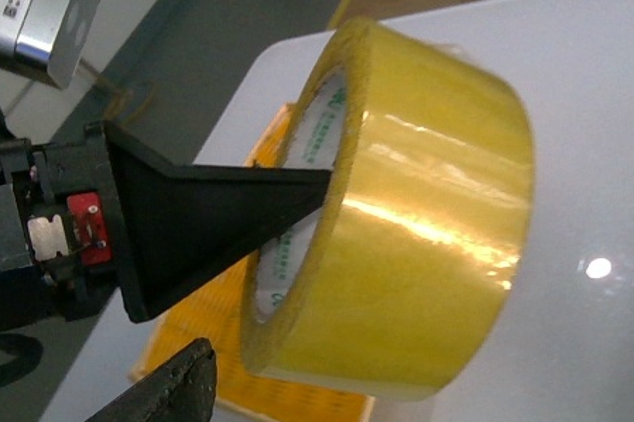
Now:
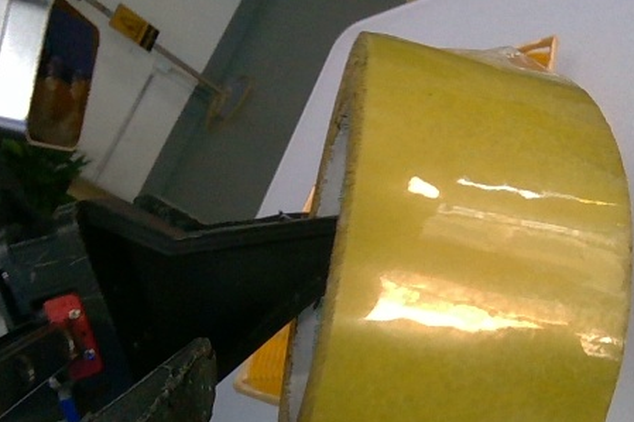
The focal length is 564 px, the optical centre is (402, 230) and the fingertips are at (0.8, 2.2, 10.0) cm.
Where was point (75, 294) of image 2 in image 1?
[96, 193]
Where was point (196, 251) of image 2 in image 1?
[191, 178]
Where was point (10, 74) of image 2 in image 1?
[42, 11]
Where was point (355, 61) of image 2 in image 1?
[346, 38]
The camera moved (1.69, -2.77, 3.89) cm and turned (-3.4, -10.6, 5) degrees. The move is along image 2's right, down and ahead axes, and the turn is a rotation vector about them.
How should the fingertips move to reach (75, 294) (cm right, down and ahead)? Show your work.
Same point in image 1: (96, 193)
Lens distortion: small
With the camera's turn undone = (96, 193) rotated by (3.4, 10.6, -5) degrees = (216, 184)
Shift in x = 216 − 75 = 141 px
Pixels from centre = 216 − 402 = -186 px
Depth = (focal length × move right − pixels from centre × move ahead) ÷ shift = (564 × 1.69 − (-186) × 3.89) ÷ 141 = (953.16 − (-723.54)) ÷ 141 = 1676.7 ÷ 141 = 11.9 cm
Right of the camera = (x − centre x) × depth ÷ focal length = (75 − 402) × 11.9 ÷ 564 = -6.9 cm
Down from the camera = (y − centre y) × depth ÷ focal length = (294 − 230) × 11.9 ÷ 564 = 1.4 cm
From the fingertips = (right, down, depth) − fingertips = (-6.9, 1.4, 11.9) − (0.8, 2.2, 10.0) = (-7.7, -0.8, 1.9) cm
Between the fingers? no
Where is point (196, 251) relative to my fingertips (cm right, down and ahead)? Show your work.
Same point in image 1: (191, 178)
Lens distortion: small
With the camera's turn undone = (191, 178) rotated by (3.4, 10.6, -5) degrees = (298, 161)
Shift in x = 298 − 196 = 102 px
Pixels from centre = 298 − 402 = -104 px
Depth = (focal length × move right − pixels from centre × move ahead) ÷ shift = (564 × 1.69 − (-104) × 3.89) ÷ 102 = (953.16 − (-404.56)) ÷ 102 = 1357.72 ÷ 102 = 13.3 cm
Right of the camera = (x − centre x) × depth ÷ focal length = (196 − 402) × 13.3 ÷ 564 = -4.9 cm
Down from the camera = (y − centre y) × depth ÷ focal length = (251 − 230) × 13.3 ÷ 564 = 0.5 cm
From the fingertips = (right, down, depth) − fingertips = (-4.9, 0.5, 13.3) − (0.8, 2.2, 10.0) = (-5.7, -1.7, 3.3) cm
Between the fingers? no
